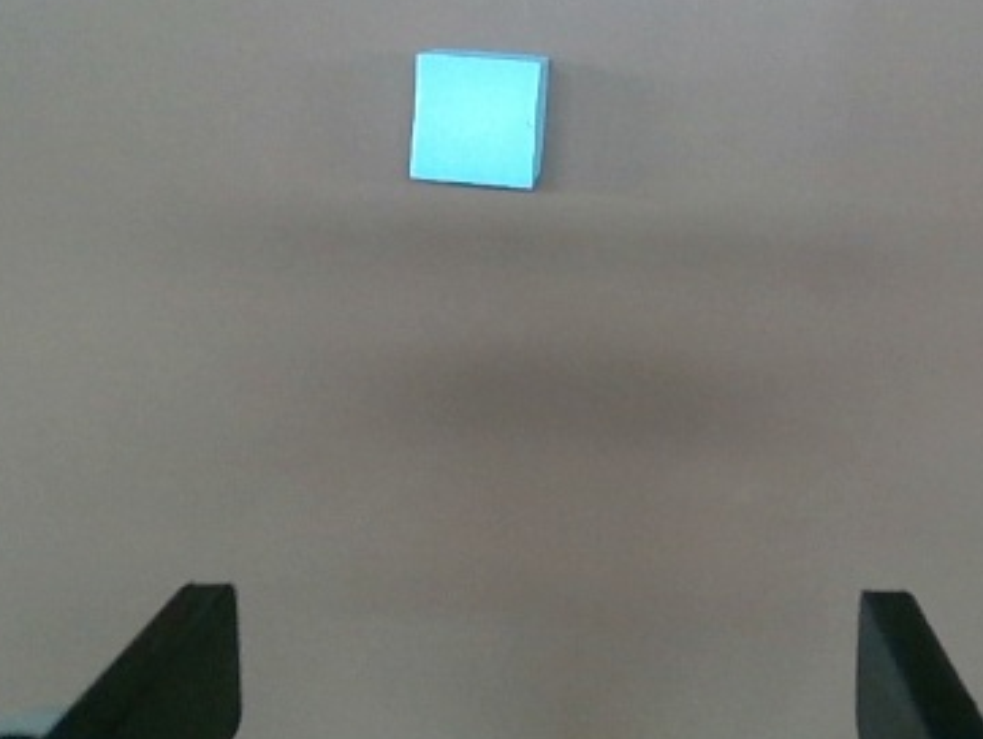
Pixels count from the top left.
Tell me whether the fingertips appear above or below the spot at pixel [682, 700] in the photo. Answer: Above.
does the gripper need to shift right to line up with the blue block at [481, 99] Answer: Nope.
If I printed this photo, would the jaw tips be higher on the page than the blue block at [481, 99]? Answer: Nope.
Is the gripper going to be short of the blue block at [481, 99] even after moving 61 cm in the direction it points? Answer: Nope.
